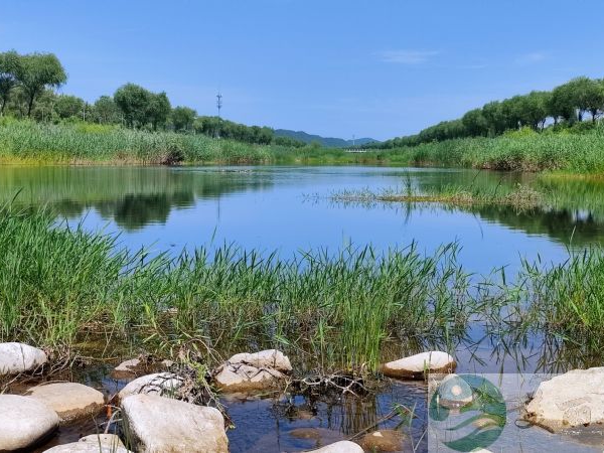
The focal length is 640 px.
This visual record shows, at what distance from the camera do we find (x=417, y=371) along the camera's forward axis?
515 centimetres

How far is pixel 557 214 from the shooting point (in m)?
17.0

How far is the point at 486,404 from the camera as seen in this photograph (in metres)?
4.34

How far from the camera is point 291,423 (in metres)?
4.31

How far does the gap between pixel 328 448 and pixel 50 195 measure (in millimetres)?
17396

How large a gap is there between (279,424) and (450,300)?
3.26 metres

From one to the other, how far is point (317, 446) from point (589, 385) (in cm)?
185

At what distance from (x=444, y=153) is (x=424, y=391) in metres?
52.7

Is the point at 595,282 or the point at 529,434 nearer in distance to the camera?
the point at 529,434

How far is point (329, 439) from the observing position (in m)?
4.09

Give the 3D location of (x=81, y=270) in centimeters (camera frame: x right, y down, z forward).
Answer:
(-205, 41, 598)

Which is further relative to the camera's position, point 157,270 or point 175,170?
point 175,170

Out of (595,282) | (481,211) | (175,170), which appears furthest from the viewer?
(175,170)

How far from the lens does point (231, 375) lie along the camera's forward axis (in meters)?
4.89

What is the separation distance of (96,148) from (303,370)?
40.5 metres

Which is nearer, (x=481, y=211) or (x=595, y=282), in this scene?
(x=595, y=282)

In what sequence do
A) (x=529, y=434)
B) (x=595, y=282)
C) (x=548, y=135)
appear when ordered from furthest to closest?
(x=548, y=135)
(x=595, y=282)
(x=529, y=434)

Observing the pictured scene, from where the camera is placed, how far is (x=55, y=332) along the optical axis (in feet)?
18.0

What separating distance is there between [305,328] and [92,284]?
209 centimetres

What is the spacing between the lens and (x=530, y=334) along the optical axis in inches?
256

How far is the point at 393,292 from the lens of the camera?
6099 mm

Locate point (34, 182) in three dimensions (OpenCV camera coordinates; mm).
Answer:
(-9932, -1630, 24055)

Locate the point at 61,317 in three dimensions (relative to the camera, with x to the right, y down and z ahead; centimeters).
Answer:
(-208, 79, 559)
